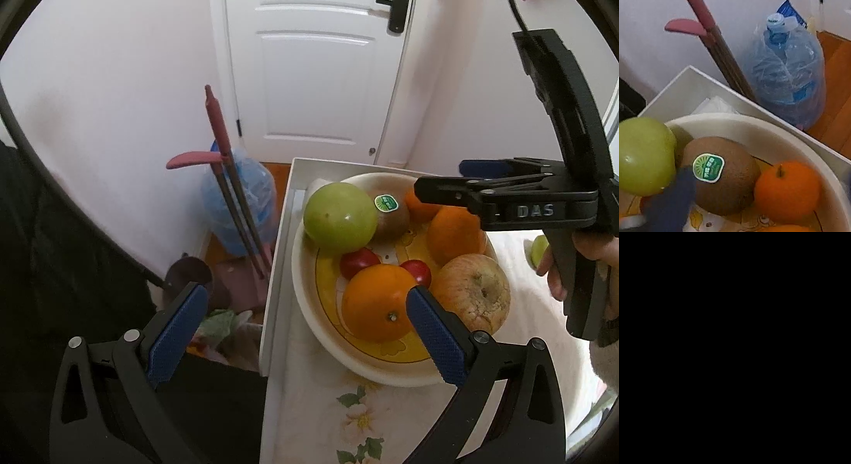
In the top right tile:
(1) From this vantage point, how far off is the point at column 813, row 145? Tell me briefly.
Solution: 15.0cm or so.
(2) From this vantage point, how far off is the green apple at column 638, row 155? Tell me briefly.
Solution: 14.5cm or so.
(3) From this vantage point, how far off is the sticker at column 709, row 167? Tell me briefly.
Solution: 15.4cm or so.
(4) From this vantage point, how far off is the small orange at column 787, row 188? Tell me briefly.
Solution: 13.5cm or so.
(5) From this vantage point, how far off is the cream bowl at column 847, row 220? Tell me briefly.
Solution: 12.2cm or so.
